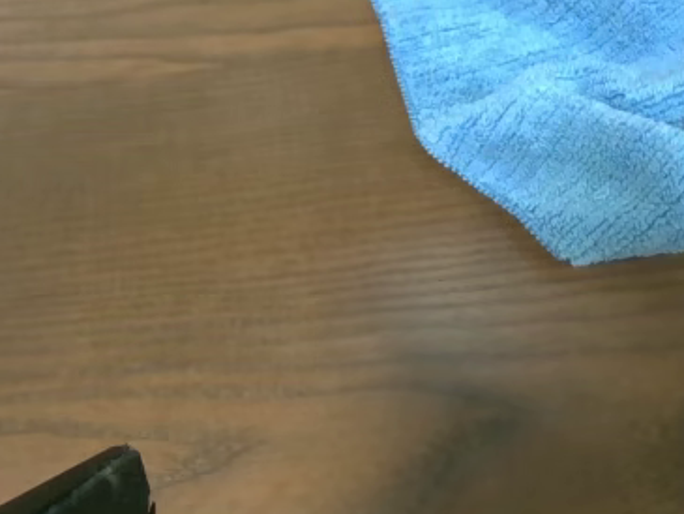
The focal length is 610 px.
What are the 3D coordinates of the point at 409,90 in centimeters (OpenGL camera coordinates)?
(3.0, 7.2, -26.4)

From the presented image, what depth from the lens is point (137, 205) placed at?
10.32 inches

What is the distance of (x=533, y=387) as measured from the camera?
0.187 m

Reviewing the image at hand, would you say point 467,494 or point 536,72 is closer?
point 467,494

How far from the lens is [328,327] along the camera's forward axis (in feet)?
0.703

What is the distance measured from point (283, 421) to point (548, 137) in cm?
13.2

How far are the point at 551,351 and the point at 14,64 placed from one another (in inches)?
11.58

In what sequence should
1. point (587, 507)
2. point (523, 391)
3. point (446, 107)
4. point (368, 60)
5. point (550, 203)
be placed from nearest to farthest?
1. point (587, 507)
2. point (523, 391)
3. point (550, 203)
4. point (446, 107)
5. point (368, 60)

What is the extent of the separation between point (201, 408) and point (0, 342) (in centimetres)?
8.4

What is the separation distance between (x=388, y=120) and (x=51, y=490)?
20.9 centimetres

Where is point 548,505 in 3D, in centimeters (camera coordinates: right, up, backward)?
(6.0, -7.2, -16.8)

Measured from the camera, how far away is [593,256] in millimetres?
199

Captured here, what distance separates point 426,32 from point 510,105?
7.8cm

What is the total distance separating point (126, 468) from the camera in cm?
9.4

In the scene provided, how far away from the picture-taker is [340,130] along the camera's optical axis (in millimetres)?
263

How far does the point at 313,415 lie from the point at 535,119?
0.127 meters

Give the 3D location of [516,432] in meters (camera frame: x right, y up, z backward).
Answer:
(0.054, -0.054, -0.181)

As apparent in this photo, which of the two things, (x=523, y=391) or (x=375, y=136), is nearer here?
(x=523, y=391)

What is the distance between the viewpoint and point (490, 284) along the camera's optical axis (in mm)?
210

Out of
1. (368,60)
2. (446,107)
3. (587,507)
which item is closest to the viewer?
(587,507)

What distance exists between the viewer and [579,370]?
0.187m

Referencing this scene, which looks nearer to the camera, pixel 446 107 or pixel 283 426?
pixel 283 426

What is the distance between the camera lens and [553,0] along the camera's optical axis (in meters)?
0.252
